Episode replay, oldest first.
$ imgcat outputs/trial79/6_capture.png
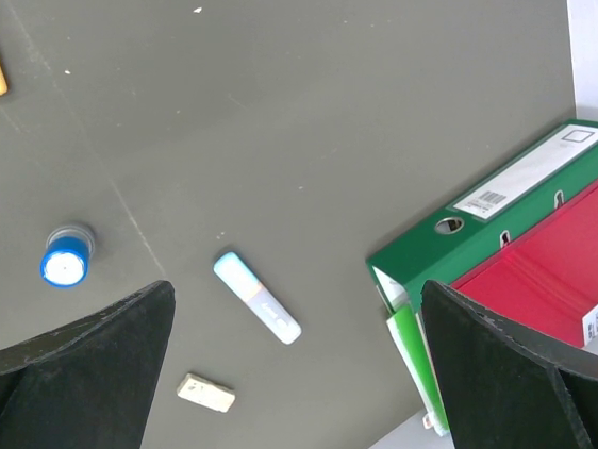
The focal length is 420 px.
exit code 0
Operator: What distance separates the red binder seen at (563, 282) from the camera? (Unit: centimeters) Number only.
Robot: 48.2
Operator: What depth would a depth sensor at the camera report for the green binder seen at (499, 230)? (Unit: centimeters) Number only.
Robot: 40.8
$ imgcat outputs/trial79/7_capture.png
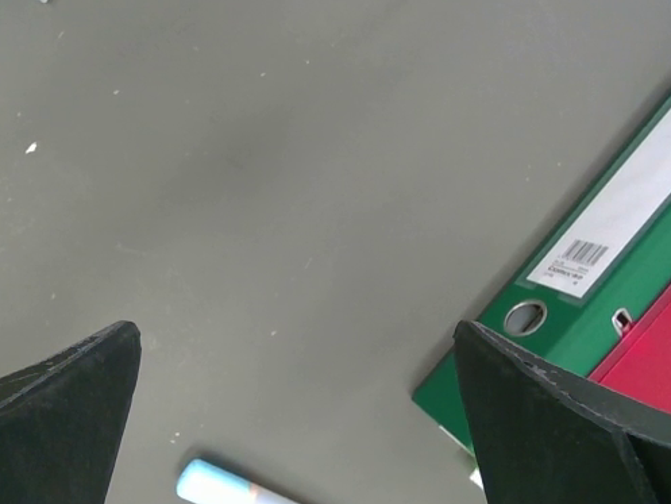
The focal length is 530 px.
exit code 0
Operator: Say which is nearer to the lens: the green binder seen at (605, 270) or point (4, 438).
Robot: point (4, 438)
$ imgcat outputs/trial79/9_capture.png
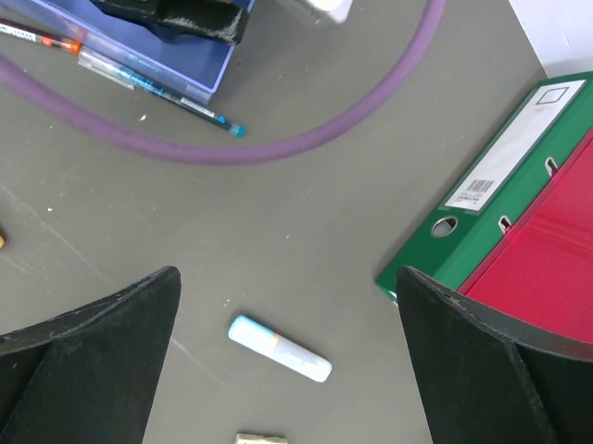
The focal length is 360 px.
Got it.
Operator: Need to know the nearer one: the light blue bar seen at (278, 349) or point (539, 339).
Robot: point (539, 339)
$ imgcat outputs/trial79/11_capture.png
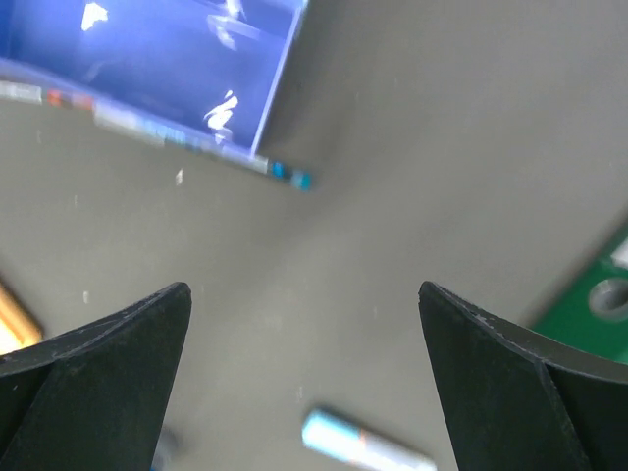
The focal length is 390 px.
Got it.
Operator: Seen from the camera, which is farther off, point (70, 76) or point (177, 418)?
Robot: point (177, 418)
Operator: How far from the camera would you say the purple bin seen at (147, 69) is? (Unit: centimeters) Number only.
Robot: 23.8
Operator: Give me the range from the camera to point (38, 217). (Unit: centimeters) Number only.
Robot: 25.0
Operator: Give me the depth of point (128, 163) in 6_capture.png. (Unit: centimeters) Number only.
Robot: 33.2
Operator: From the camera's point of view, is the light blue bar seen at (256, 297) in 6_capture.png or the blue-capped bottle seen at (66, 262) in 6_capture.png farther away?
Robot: light blue bar
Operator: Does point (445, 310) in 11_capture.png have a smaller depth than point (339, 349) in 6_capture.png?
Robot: Yep.
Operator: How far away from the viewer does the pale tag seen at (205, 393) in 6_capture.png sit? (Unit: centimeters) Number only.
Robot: 39.8
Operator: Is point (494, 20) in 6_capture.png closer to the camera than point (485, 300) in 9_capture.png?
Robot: Nope.
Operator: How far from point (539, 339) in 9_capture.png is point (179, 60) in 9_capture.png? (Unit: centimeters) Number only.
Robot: 32.6
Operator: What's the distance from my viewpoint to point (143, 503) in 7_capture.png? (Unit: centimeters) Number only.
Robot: 31.1
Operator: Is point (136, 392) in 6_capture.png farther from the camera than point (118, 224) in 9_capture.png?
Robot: Nope.
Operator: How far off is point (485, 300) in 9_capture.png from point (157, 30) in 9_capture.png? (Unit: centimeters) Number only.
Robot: 37.5
